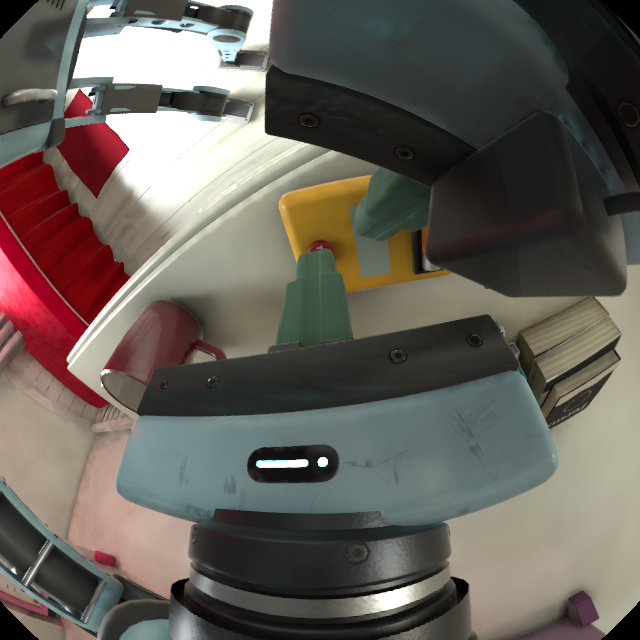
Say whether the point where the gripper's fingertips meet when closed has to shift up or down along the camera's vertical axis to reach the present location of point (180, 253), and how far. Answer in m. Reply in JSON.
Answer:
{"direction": "up", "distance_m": 0.025}

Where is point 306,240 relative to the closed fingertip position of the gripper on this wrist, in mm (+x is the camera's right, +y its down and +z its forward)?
(-8, -20, 15)

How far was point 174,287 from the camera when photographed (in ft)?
0.713

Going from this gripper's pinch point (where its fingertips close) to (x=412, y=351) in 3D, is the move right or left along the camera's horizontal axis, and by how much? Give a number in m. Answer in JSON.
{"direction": "right", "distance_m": 0.024}

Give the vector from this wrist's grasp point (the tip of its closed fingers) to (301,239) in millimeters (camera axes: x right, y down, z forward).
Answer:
(-11, -21, 14)

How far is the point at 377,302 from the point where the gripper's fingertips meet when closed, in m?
0.100

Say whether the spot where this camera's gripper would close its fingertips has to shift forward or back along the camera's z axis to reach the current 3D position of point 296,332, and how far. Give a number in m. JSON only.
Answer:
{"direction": "back", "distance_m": 0.056}

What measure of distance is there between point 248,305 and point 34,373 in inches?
80.07

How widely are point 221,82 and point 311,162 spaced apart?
1030mm

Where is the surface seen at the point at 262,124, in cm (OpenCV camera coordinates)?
(-22.6, -76.9, 78.8)

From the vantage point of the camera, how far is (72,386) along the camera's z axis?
110.6cm

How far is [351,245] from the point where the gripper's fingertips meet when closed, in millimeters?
33

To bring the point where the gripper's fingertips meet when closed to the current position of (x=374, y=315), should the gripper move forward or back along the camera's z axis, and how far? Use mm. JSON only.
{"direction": "forward", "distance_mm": 93}

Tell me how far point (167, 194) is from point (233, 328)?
3.629 feet

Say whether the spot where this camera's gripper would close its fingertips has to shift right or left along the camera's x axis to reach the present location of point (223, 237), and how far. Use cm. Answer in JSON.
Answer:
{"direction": "left", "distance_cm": 7.6}

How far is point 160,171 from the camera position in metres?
0.870

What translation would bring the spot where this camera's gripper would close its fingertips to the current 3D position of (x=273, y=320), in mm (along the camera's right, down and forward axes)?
(-44, 33, 97)

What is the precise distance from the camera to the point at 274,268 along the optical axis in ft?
0.681

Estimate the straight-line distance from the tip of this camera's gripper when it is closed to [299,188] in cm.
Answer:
6.3

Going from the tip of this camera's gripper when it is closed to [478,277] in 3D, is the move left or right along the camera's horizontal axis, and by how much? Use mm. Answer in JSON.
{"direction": "right", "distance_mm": 35}
